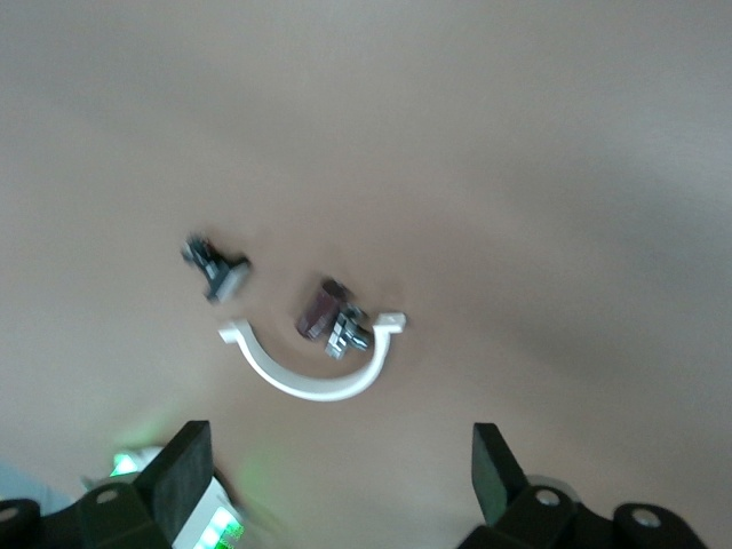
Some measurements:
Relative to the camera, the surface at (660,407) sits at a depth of 43.4 cm.
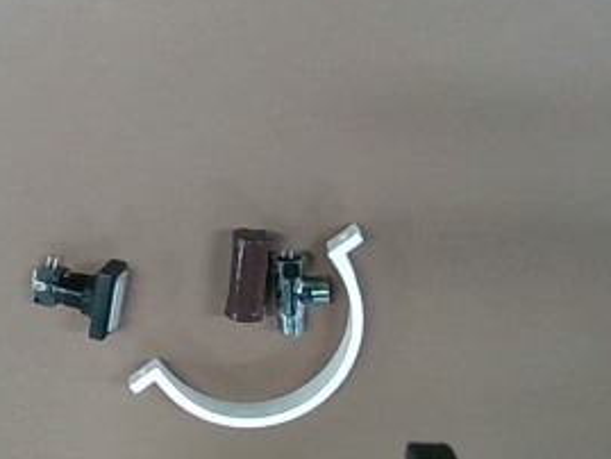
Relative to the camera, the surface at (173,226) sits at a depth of 62.4 cm.
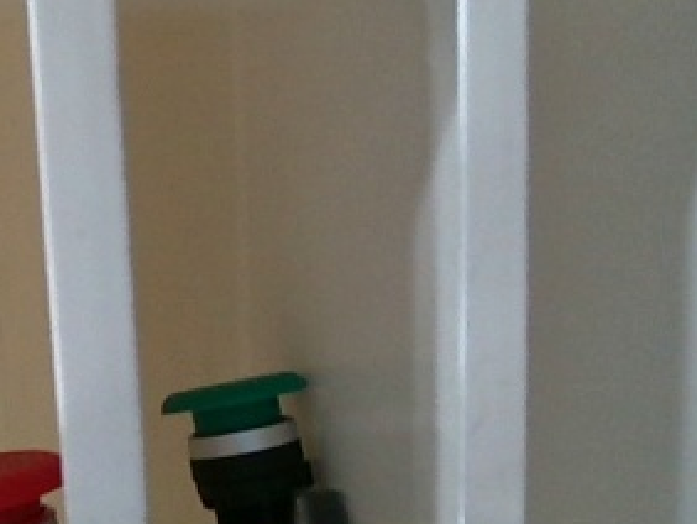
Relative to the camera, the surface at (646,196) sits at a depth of 21.7 cm.
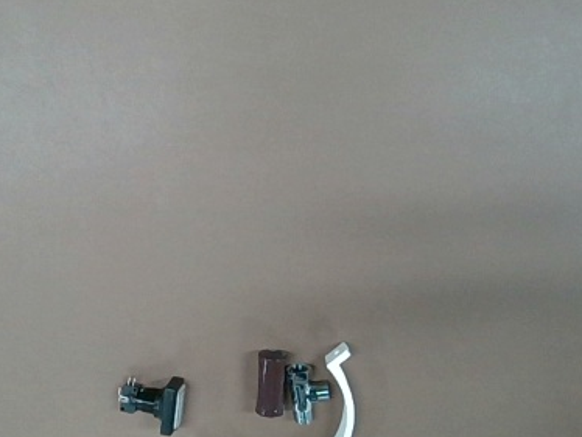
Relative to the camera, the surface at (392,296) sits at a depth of 61.0 cm.
